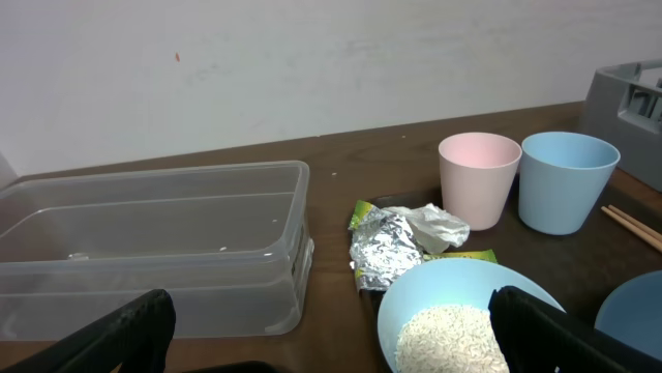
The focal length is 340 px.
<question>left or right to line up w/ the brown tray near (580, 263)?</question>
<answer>Right.</answer>
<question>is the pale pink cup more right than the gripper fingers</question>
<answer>Yep.</answer>
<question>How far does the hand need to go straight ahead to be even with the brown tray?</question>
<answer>170 millimeters.</answer>
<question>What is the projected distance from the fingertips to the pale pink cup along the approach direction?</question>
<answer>264 millimeters.</answer>
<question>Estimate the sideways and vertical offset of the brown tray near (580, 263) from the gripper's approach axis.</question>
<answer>Right 224 millimeters, down 123 millimeters.</answer>
